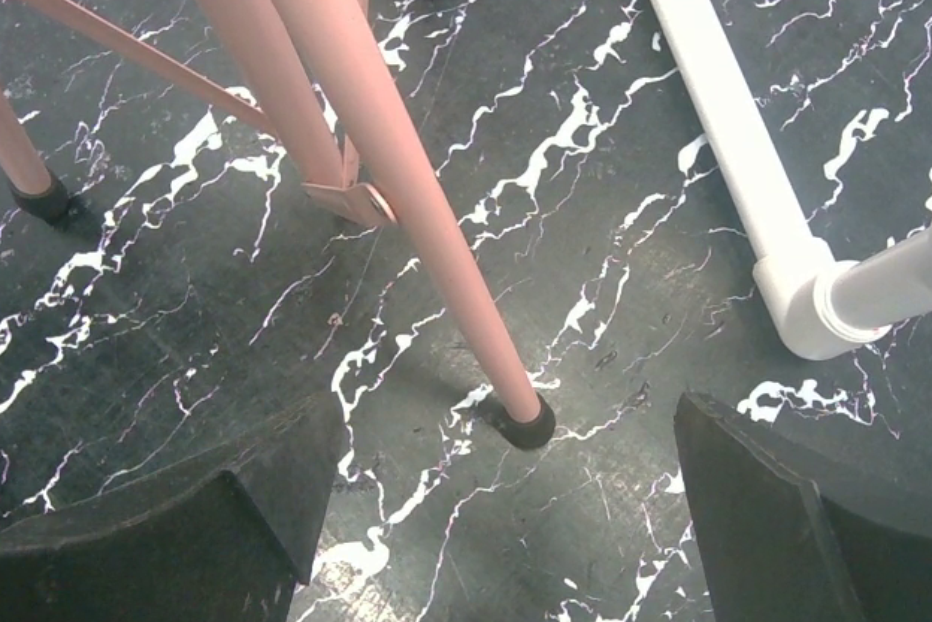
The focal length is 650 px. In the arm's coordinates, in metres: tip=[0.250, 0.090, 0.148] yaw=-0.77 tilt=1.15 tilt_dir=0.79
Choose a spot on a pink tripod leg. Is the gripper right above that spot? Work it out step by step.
Pink tripod leg: at (390, 154)
Going straight down, the gripper lands at: (494, 453)
Gap right in the image ≈ -0.025 m
Gap up in the image ≈ 0.046 m
Image right, in the arm's axes = (cos(yaw), sin(yaw)) = (cos(-0.77), sin(-0.77)) = (0.718, -0.696)
Image up, in the arm's axes = (-sin(yaw), cos(yaw)) = (0.696, 0.718)
Move = gap right × image right + gap up × image up = -0.025 × (0.718, -0.696) + 0.046 × (0.696, 0.718) = (0.014, 0.050) m
Target = tip + move = (0.250, 0.090) + (0.014, 0.050) = (0.264, 0.140) m
Distance to move = √(0.014² + 0.050²) = 0.052 m
Lined up (within 0.02 m)? 0.052 ≥ 0.02, so no
